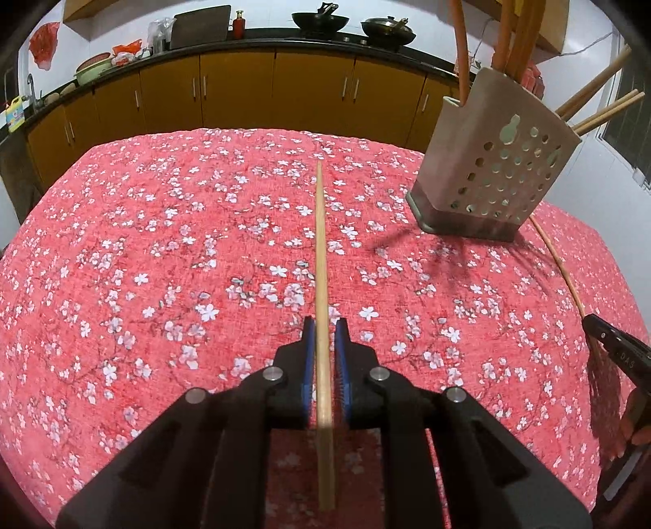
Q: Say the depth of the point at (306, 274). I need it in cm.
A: About 15.2 cm.
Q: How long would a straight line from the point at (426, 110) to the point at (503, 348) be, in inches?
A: About 54.0 in.
